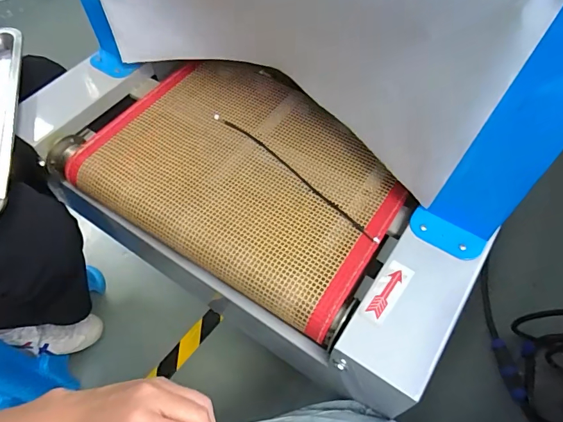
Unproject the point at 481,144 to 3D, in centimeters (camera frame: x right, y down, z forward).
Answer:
(17.4, -5.8, 35.5)

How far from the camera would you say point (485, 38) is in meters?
0.305

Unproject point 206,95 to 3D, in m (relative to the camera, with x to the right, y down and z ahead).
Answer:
(-0.107, -0.165, 0.585)

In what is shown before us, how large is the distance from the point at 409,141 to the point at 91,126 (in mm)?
437

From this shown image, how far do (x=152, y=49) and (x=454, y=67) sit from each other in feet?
1.309

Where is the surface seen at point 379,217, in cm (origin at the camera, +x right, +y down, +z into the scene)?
(11.3, 0.7, 46.9)

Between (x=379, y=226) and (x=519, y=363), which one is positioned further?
(x=519, y=363)

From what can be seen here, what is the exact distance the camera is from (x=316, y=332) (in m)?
0.420

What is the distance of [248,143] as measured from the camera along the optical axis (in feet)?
1.766

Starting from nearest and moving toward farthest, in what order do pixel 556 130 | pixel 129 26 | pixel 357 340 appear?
pixel 556 130 → pixel 357 340 → pixel 129 26

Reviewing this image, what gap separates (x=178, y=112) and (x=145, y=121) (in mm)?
46

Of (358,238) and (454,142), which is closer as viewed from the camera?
(454,142)

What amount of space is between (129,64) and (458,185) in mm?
474

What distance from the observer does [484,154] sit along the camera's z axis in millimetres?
360

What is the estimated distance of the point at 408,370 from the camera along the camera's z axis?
37.4 cm

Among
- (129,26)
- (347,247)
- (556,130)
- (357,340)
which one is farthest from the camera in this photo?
(129,26)

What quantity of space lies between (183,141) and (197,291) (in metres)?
0.551

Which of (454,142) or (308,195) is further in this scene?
(308,195)

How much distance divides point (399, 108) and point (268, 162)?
0.581ft

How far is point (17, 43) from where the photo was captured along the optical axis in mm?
626

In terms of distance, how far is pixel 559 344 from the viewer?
0.894 metres

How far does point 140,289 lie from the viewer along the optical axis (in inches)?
41.18

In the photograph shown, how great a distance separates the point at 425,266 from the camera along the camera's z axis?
1.405ft
